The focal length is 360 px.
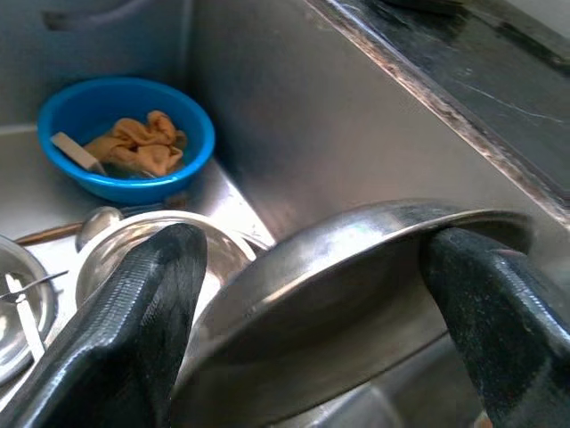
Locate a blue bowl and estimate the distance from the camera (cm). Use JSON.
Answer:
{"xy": [125, 188], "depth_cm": 32.5}

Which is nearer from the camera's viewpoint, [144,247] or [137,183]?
[144,247]

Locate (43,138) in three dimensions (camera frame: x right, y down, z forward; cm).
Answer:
(-22.7, -6.8, 32.5)

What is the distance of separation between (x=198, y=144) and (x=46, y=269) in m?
0.189

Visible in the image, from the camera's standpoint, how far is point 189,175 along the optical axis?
0.347m

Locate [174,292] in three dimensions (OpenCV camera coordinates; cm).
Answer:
(-2.4, 1.7, 7.4)

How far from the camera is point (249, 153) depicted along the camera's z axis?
37.3cm

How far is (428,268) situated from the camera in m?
0.094

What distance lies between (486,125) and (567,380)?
0.176 metres

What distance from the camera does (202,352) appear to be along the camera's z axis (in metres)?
0.088

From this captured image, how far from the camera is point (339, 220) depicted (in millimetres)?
96

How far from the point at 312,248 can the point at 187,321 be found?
34 mm

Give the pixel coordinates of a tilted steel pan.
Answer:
(356,294)

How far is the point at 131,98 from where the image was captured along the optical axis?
0.398 meters

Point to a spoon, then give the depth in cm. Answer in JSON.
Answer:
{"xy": [93, 224], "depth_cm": 32.8}

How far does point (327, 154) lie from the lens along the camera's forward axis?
28.7cm

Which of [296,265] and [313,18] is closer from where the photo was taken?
[296,265]

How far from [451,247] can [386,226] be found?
0.052 ft

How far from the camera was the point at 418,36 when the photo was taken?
257 millimetres

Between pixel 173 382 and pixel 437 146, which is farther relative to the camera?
pixel 437 146
